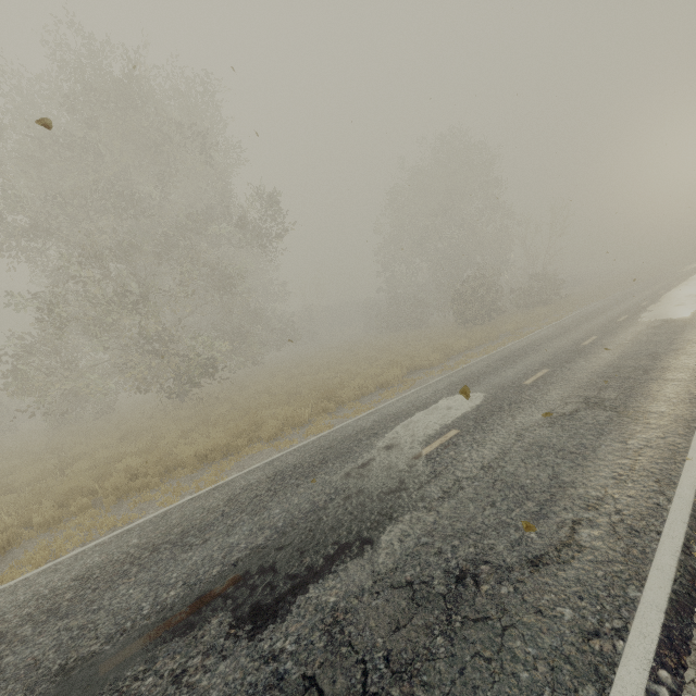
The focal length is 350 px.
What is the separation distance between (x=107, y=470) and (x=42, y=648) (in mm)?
7096

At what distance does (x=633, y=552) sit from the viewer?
363 centimetres

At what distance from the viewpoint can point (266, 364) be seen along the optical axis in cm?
3303

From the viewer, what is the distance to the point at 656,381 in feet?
26.3

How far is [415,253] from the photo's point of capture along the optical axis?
113ft

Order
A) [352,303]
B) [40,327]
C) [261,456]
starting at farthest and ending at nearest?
[352,303] > [40,327] > [261,456]

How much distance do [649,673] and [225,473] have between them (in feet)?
26.8

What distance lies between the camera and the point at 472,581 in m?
3.64

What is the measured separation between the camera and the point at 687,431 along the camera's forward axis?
5.72 metres

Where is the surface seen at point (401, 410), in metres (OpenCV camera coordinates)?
(1.54, 1.79, 9.96)

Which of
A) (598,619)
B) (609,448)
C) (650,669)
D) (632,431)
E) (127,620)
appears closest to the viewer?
(650,669)

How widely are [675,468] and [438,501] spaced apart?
330cm

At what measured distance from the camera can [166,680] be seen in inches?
127

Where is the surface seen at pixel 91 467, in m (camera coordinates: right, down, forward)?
(-8.22, 3.82, 11.17)

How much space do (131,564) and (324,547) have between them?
3099 mm

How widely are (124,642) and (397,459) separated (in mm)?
4624

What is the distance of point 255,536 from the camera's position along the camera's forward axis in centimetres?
523

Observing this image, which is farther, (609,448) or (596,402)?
(596,402)

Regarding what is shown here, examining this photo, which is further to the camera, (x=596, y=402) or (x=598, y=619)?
(x=596, y=402)

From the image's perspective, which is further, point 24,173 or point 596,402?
point 24,173

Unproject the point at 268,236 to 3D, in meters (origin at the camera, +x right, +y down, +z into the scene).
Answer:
(-4.58, -6.38, 19.92)

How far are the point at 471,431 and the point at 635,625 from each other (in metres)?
4.44

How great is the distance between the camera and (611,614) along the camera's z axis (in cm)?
305
